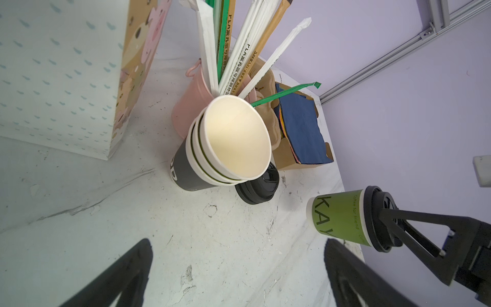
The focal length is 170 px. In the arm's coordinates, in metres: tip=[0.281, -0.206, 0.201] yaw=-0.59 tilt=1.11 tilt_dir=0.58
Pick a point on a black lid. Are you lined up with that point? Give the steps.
Black lid: at (256, 191)
Spot straight below the gripper: (154, 250)
Error right in the image ≈ 0.144 m
Error up in the image ≈ 0.089 m
Image right, in the arm's axes = (cos(yaw), sin(yaw)) = (cos(-0.59), sin(-0.59)) = (0.831, -0.556)
Image up, in the arm's axes = (-sin(yaw), cos(yaw)) = (0.556, 0.831)
Move = error right · image right + error up · image up = 0.144 · (0.831, -0.556) + 0.089 · (0.556, 0.831) = (0.169, -0.006) m
New position = tip + move = (0.281, -0.206) + (0.169, -0.006) = (0.450, -0.212) m
Distance to move = √(0.169² + (-0.006)²) = 0.169 m
Lined up (within 0.02 m)? 0.169 ≥ 0.02, so no
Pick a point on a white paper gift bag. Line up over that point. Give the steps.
White paper gift bag: at (77, 48)
Spot straight below the gripper: (154, 250)
Error right in the image ≈ -0.099 m
Error up in the image ≈ 0.084 m
Image right, in the arm's axes = (cos(yaw), sin(yaw)) = (cos(-0.59), sin(-0.59)) = (0.831, -0.556)
Image up, in the arm's axes = (-sin(yaw), cos(yaw)) = (0.556, 0.831)
Move = error right · image right + error up · image up = -0.099 · (0.831, -0.556) + 0.084 · (0.556, 0.831) = (-0.036, 0.125) m
New position = tip + move = (0.281, -0.206) + (-0.036, 0.125) = (0.245, -0.081) m
Distance to move = √((-0.036)² + 0.125²) = 0.130 m
Lined up before moving (within 0.02 m)? 0.130 ≥ 0.02, so no
